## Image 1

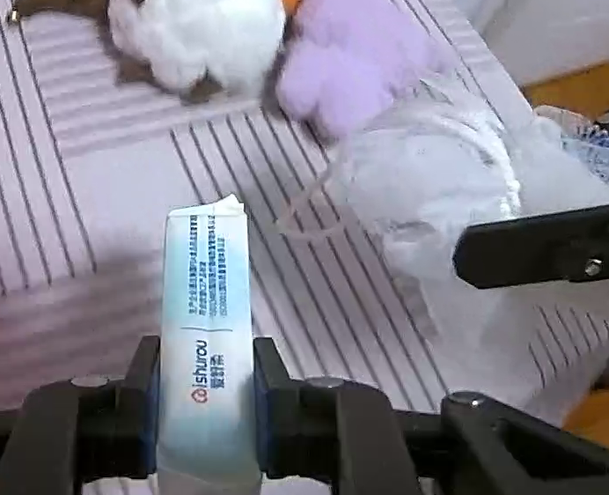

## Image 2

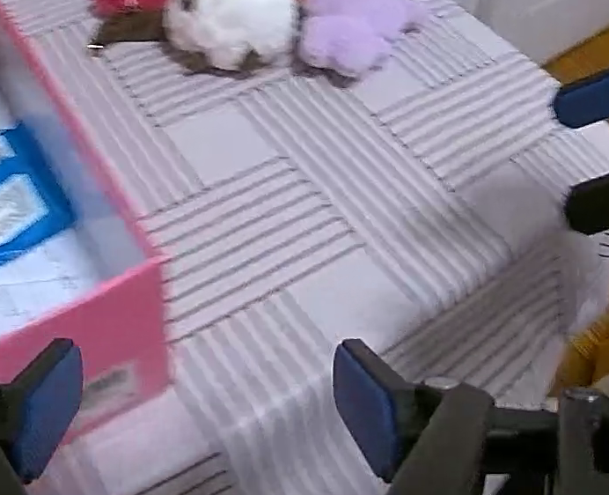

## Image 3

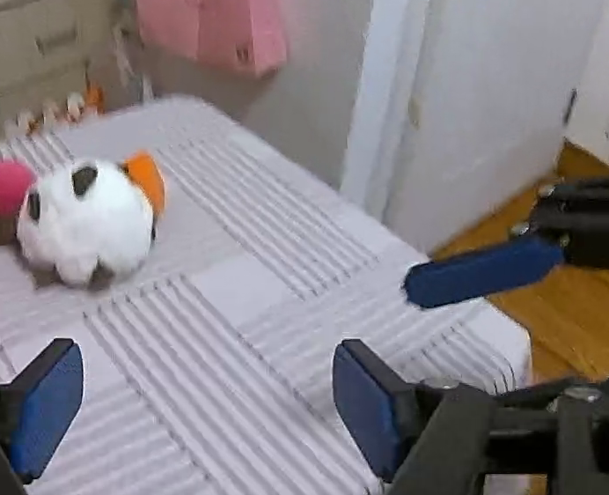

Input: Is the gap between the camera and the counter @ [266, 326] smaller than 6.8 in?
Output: No
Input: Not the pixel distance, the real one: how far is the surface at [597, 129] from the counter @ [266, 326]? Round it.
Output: Approx. 65 in
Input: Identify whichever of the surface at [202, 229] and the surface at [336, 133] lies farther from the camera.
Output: The surface at [336, 133]
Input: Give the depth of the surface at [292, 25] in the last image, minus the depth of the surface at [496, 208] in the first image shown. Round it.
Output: 35 in
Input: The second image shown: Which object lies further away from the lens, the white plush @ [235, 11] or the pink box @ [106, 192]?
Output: The white plush
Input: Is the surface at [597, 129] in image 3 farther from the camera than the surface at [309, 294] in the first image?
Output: Yes
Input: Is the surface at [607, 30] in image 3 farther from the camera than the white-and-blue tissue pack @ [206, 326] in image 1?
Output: Yes
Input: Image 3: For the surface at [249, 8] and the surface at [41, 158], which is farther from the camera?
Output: The surface at [249, 8]
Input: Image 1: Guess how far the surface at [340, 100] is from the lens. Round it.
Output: Approx. 12 in
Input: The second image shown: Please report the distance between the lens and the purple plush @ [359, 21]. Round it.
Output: Approx. 17 in
